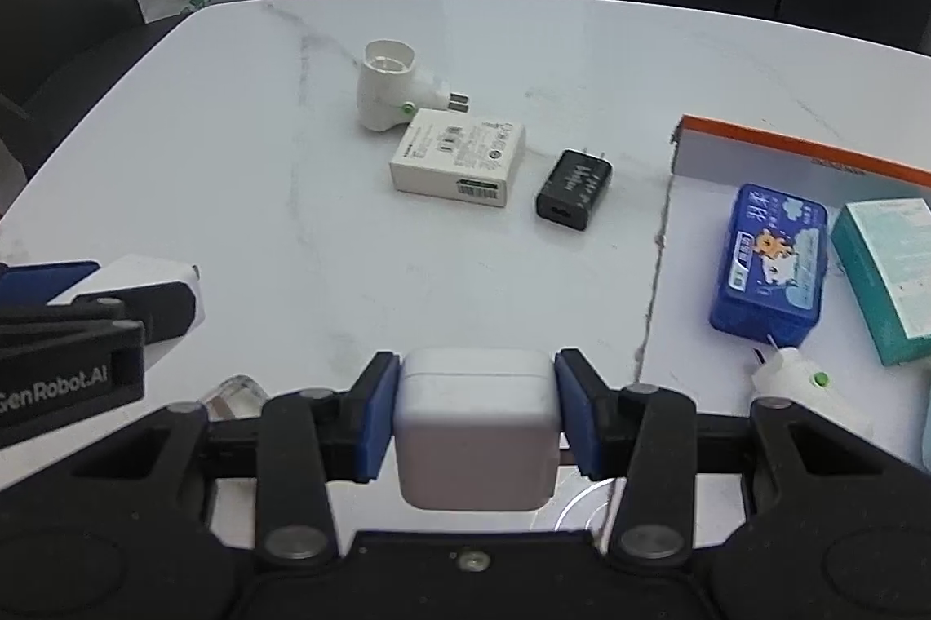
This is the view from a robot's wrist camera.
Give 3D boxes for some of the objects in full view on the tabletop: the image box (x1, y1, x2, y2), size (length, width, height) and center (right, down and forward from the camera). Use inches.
1. black charger: [535, 150, 613, 231], [1.8, 1.4, 0.8], [2.7, -2.8, 14.5] in
2. white cardboard box: [390, 109, 525, 207], [3.0, 2.3, 1.0], [-0.1, -3.7, 15.3] in

